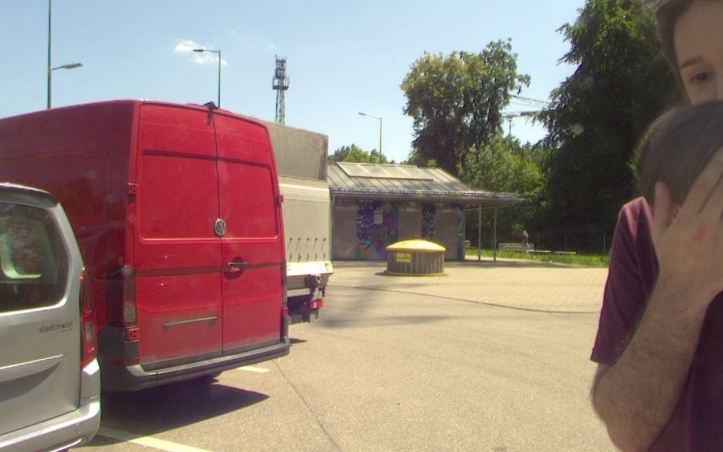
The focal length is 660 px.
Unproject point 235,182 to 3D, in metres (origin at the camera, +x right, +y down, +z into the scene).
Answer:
(-1.10, -0.36, 5.67)

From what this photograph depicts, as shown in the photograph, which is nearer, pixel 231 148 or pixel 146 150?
pixel 146 150

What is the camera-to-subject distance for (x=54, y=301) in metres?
3.76

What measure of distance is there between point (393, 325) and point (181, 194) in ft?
21.4

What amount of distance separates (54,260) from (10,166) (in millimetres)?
2397

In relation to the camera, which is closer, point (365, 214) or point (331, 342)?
point (331, 342)

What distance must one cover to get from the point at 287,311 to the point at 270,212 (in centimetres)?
92

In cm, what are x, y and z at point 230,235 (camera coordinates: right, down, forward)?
(-112, 7, 557)

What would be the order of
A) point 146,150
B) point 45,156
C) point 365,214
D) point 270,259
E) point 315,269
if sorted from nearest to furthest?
point 146,150 → point 45,156 → point 270,259 → point 315,269 → point 365,214

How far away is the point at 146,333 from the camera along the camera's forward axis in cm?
484

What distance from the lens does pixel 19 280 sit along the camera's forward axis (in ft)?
11.7

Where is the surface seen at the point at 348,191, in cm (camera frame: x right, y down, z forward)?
(-58, -138, 2757)

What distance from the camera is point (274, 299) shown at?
6.05 metres

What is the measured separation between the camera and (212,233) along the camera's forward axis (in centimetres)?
541

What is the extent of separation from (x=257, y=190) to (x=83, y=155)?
59.2 inches

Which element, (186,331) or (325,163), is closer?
(186,331)

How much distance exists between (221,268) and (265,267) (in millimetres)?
557

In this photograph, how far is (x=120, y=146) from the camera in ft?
16.1

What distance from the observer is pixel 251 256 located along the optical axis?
5762 millimetres

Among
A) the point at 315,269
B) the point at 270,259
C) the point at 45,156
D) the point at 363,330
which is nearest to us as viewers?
the point at 45,156

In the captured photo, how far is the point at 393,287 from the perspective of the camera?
59.8ft

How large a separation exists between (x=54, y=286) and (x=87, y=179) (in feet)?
5.00

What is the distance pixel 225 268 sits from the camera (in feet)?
18.0
